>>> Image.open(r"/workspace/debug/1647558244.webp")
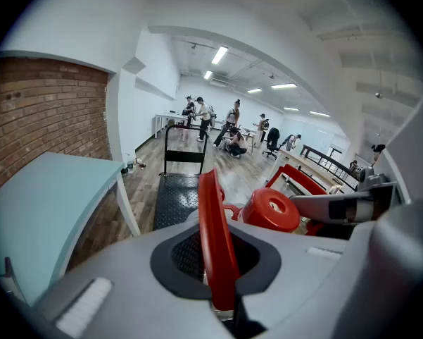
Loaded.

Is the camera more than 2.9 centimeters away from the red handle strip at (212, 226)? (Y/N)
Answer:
Y
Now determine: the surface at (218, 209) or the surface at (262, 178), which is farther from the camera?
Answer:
Measured from the camera, the farther of the surface at (218, 209) and the surface at (262, 178) is the surface at (262, 178).
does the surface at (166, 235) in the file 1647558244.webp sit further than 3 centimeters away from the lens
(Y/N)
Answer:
Y
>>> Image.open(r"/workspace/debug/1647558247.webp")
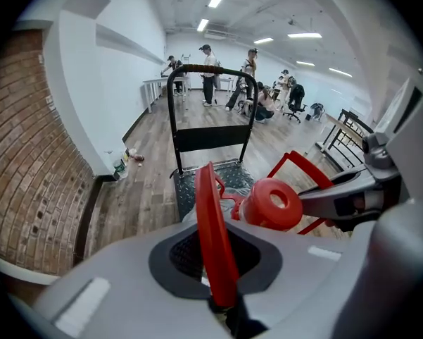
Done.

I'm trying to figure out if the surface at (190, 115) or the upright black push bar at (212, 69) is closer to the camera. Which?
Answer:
From the camera's viewpoint, the closer of the surface at (190, 115) and the upright black push bar at (212, 69) is the upright black push bar at (212, 69).
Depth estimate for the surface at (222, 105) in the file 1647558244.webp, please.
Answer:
By my estimate, the surface at (222, 105) in the file 1647558244.webp is 538.4 centimeters from the camera.
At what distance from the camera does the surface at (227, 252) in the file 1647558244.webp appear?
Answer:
The surface at (227, 252) in the file 1647558244.webp is at a depth of 5.9 centimeters.
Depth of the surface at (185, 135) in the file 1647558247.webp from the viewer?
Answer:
The camera is separated from the surface at (185, 135) in the file 1647558247.webp by 52.9 centimeters.
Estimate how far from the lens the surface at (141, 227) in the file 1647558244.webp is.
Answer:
The surface at (141, 227) in the file 1647558244.webp appears at a camera distance of 82.8 centimeters.
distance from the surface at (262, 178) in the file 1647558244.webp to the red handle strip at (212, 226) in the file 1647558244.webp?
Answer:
The segment joining the surface at (262, 178) in the file 1647558244.webp and the red handle strip at (212, 226) in the file 1647558244.webp has a length of 246.3 centimeters.
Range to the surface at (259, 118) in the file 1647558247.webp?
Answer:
Looking through the camera, the surface at (259, 118) in the file 1647558247.webp is about 204.0 centimeters away.
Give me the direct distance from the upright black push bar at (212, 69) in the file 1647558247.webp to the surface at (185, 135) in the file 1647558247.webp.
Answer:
The distance separating the upright black push bar at (212, 69) in the file 1647558247.webp and the surface at (185, 135) in the file 1647558247.webp is roughly 35.0 centimeters.
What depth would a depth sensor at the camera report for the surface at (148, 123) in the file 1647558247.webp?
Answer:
The camera sees the surface at (148, 123) in the file 1647558247.webp at a depth of 167.8 centimeters.
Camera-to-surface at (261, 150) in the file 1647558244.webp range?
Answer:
By my estimate, the surface at (261, 150) in the file 1647558244.webp is 462.5 centimeters from the camera.
